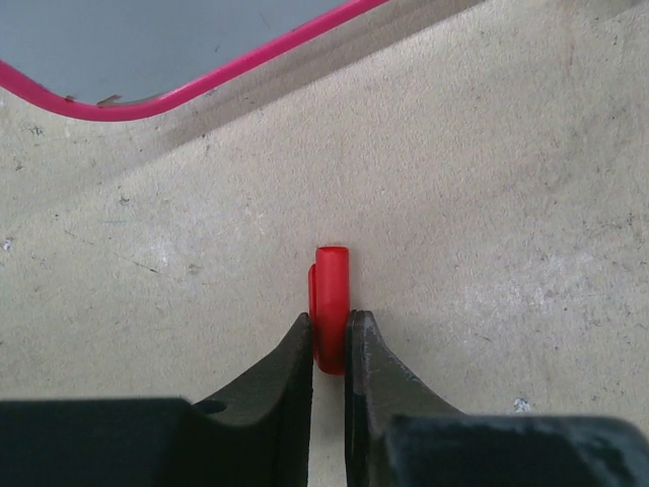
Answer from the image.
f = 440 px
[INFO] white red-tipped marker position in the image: not in this picture
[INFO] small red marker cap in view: Y
